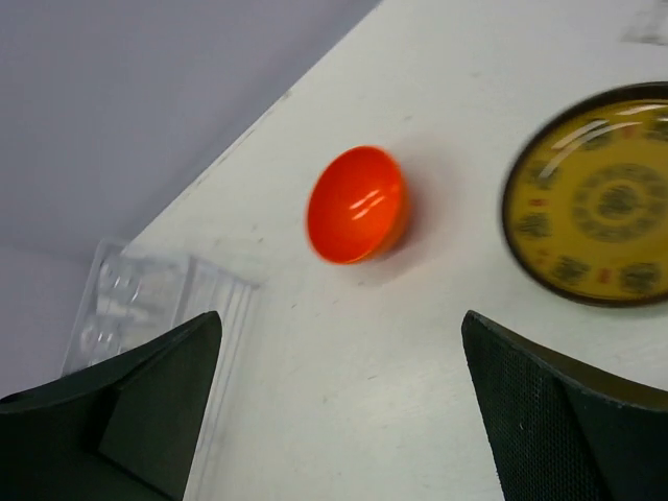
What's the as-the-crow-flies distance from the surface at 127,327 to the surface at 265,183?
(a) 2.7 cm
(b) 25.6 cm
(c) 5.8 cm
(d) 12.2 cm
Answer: b
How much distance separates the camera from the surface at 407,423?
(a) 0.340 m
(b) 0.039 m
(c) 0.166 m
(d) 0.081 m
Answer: a
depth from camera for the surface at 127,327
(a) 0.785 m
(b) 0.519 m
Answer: b
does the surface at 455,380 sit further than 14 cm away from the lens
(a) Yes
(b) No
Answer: a
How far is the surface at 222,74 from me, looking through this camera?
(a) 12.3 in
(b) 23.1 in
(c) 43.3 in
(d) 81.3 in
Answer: b
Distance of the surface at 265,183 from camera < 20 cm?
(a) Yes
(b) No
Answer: b
